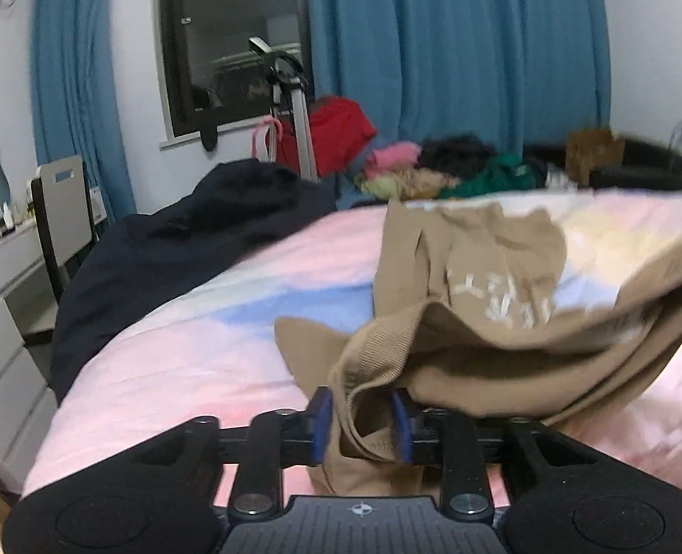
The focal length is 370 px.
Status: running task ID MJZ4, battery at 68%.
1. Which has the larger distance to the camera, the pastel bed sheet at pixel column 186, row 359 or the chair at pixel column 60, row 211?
The chair, by depth.
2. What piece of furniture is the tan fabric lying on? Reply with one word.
Bed
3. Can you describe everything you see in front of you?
My two gripper jaws are holding up part of a tan garment with white markings over a bed with a pastel-coloured cover. A dark piece of fabric lies to the left, and a pile of colourful clothes sits towards the back. Behind them are blue curtains and a dark window, with a chair by a white desk on the left.
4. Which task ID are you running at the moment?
I am running task ID MJZ4.
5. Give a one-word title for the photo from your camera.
Laundry
